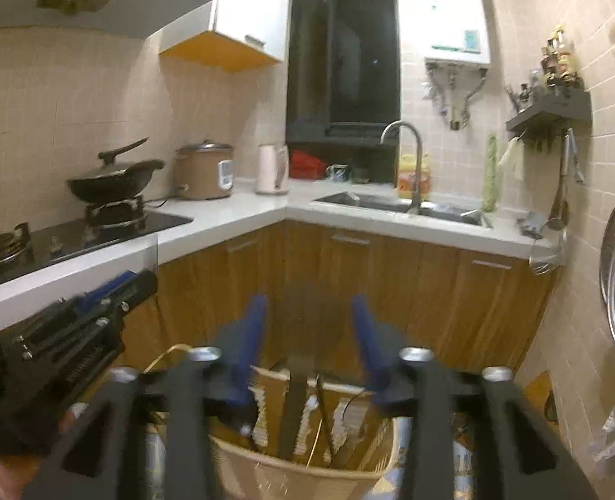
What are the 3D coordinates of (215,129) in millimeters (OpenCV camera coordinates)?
(-498, -644, 1353)

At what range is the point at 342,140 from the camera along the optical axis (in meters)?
1.499

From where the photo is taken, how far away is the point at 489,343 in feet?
2.753

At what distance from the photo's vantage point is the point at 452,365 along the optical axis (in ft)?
3.038

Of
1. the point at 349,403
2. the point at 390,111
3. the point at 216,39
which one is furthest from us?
the point at 390,111

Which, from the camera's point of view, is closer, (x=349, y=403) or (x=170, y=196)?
(x=349, y=403)

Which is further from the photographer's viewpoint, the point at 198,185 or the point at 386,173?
the point at 386,173

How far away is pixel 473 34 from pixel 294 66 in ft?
3.660

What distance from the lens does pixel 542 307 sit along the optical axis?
70.8 centimetres

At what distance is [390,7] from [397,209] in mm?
1228

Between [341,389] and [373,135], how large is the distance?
1468 mm

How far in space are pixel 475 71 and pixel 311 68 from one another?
97.8 cm

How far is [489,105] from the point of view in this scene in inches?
40.57

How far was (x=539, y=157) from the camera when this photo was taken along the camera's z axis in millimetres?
836

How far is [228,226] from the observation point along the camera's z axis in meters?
0.783

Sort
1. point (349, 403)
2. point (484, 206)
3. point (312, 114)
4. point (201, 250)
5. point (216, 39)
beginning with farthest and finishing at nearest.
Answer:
point (312, 114), point (484, 206), point (216, 39), point (201, 250), point (349, 403)

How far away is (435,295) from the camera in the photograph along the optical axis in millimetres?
893

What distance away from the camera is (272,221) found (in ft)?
3.234

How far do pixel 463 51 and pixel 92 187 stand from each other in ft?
5.130

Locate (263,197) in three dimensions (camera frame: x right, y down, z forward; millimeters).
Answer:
(-189, -226, 1190)

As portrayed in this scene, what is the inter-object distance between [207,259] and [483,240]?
838 millimetres

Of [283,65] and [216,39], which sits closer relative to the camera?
[216,39]

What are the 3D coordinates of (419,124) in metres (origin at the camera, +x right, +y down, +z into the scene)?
(0.577, -0.637, 1.249)
